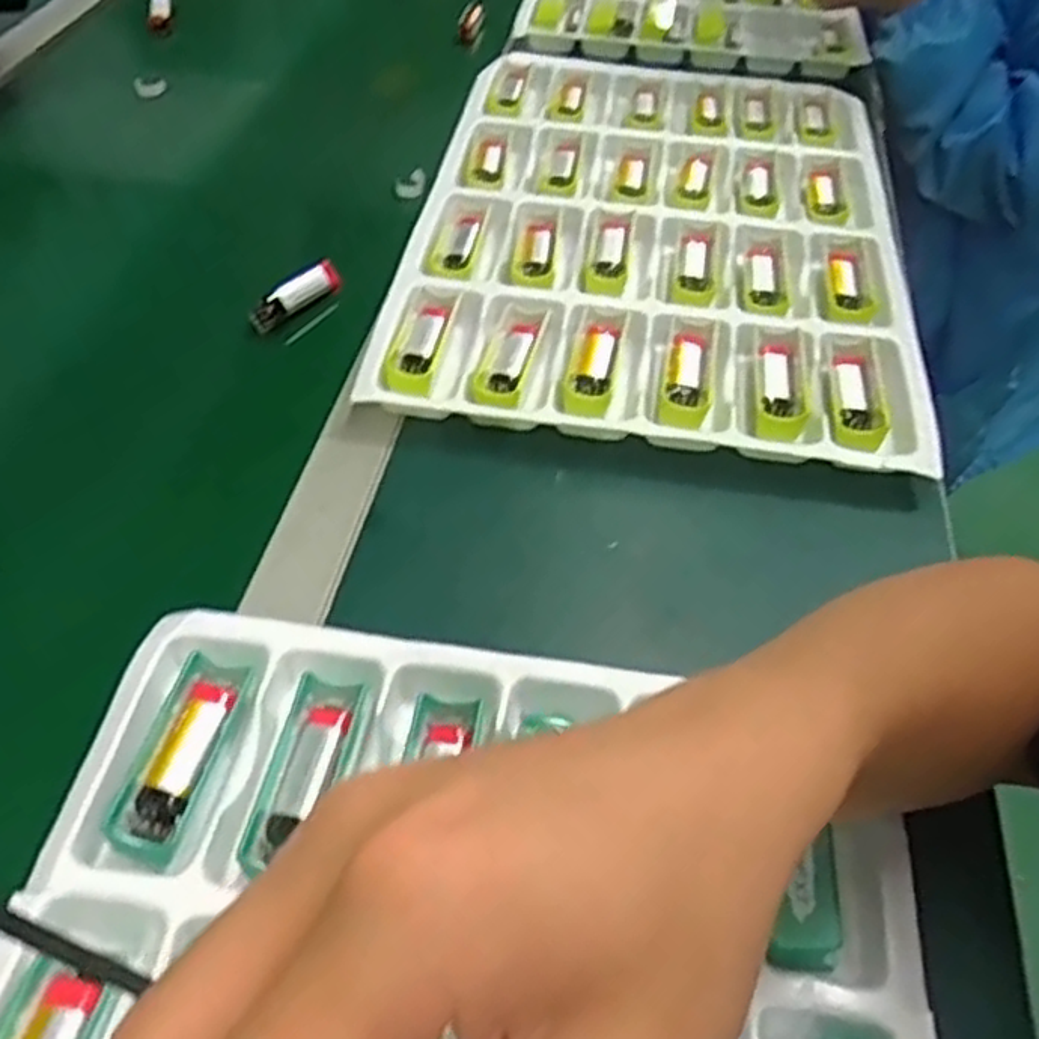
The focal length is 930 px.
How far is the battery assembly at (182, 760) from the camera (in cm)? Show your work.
Opposite edges: (215, 681), (140, 838)
True size ~ 6.8 cm
Apparent size = sqrt((215 - 140)**2 + (838 - 681)**2) = 174 px
Distance from the camera = focal length * true size / apparent size = 930 * 6.8 / 174 = 36.3 cm
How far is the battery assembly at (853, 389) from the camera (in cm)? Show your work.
Opposite edges: (846, 356), (859, 431)
True size ~ 4.3 cm
Apparent size = sqrt((859 - 846)**2 + (431 - 356)**2) = 76 px
Distance from the camera = focal length * true size / apparent size = 930 * 4.3 / 76 = 52.6 cm
